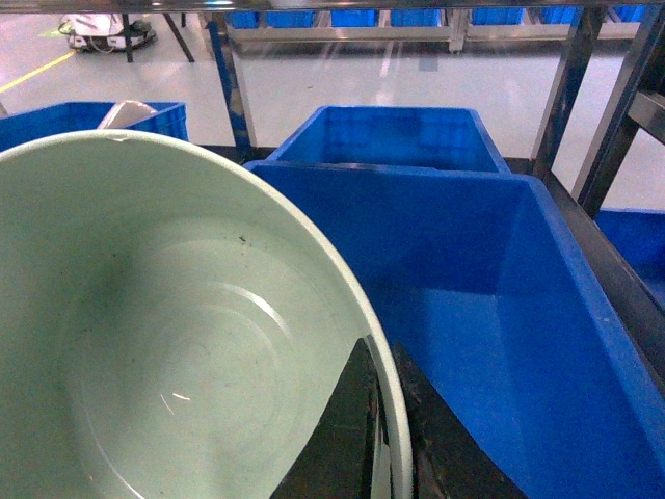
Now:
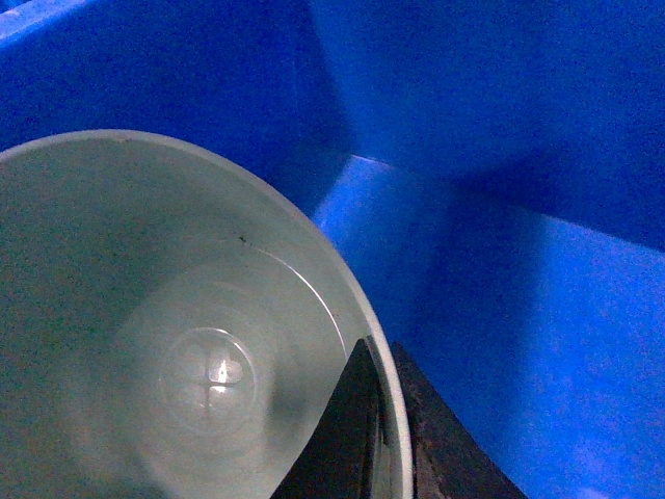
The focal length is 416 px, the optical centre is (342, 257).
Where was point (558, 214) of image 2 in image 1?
[430, 286]
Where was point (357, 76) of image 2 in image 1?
hidden
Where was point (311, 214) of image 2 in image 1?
hidden
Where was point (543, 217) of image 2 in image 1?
[423, 289]
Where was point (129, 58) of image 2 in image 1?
hidden
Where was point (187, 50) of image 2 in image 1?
hidden
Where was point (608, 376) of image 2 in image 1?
[472, 357]
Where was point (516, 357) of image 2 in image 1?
[424, 359]
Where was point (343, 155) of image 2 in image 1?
hidden
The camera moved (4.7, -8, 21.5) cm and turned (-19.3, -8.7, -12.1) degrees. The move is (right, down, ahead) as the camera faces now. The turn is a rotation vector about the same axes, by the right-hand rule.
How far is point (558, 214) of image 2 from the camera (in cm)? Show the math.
Same point in image 1: (430, 286)
Lens distortion: small
Without the rotation = (430, 286) rotated by (19.3, 8.7, 12.1) degrees = (509, 169)
Shift in x = 509 - 558 = -49 px
Pixels from centre = 509 - 342 = 167 px
Depth = (focal length · move right - pixels from centre · move ahead) / shift = (416 · 4.7 - 167 · 21.5) / (-49) = (1955.2 - 3590.5) / (-49) = -1635.3 / (-49) = 33.4 cm
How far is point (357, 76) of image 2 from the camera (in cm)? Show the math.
Same point in image 1: hidden, so can't triangulate
Estimated depth ≈ 31.1 cm
